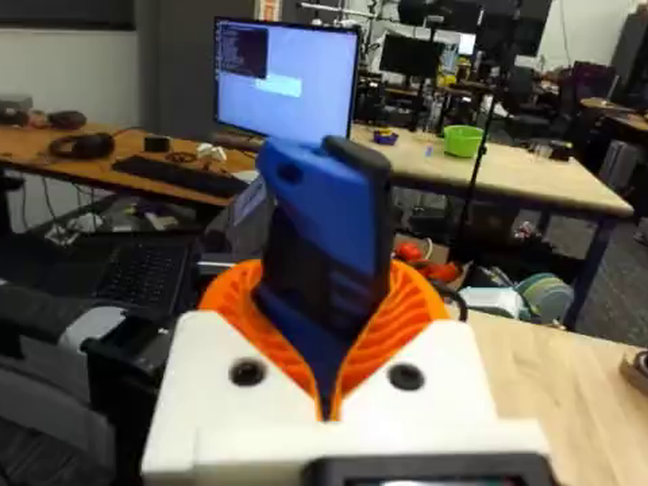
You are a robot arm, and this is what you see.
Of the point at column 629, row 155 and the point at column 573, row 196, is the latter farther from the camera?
no
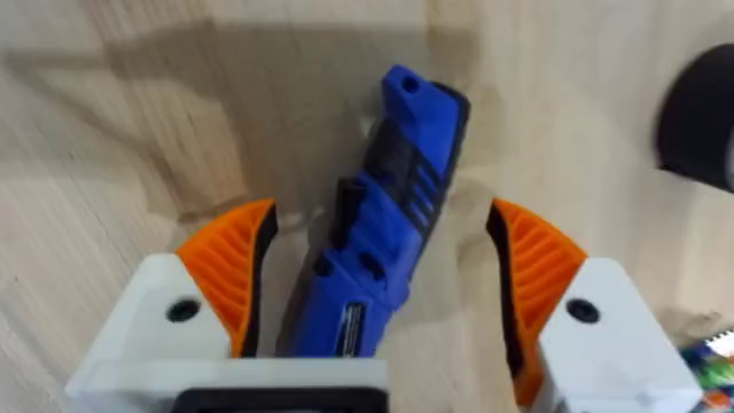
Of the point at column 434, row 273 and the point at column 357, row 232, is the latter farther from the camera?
no
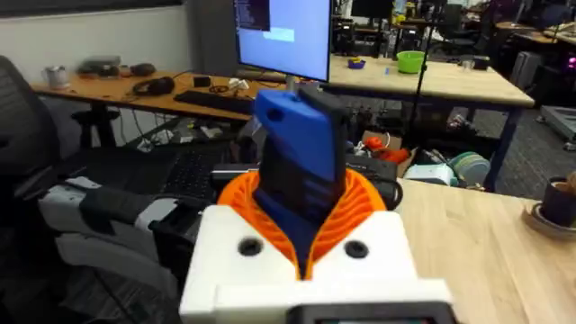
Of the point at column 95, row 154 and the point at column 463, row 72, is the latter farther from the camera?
yes
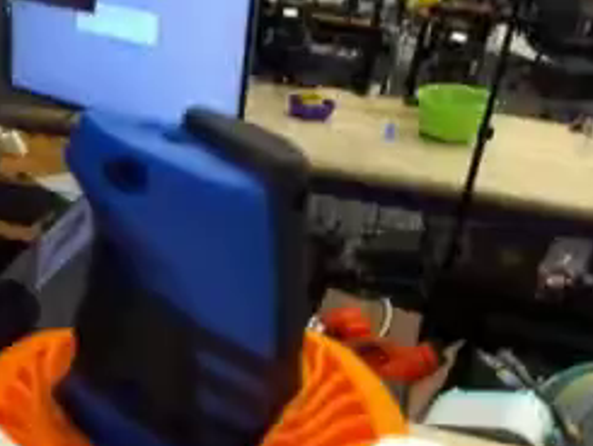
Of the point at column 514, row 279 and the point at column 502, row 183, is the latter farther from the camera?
no
